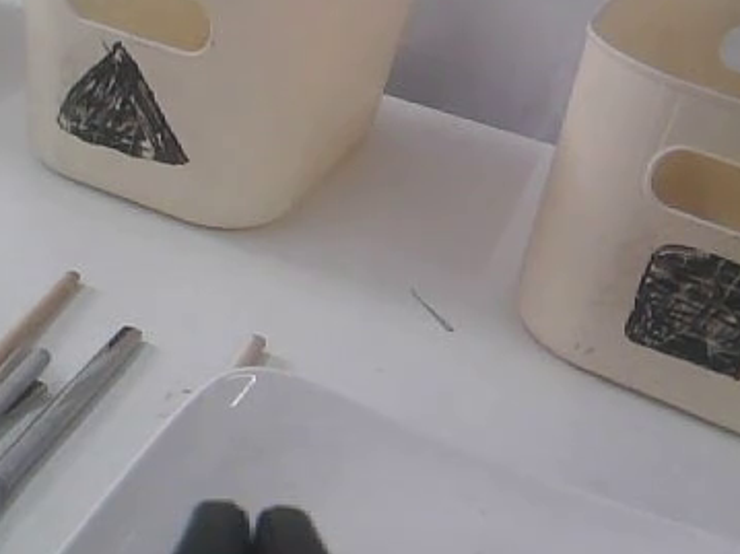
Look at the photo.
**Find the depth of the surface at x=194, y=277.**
49.4 centimeters

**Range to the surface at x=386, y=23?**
58.4 centimeters

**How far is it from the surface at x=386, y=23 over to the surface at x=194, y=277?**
19.4 centimeters

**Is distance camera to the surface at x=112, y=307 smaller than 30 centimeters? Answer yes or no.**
no

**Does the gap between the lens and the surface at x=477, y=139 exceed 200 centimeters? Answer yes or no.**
no

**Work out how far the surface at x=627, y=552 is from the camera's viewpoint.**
38.6 centimeters

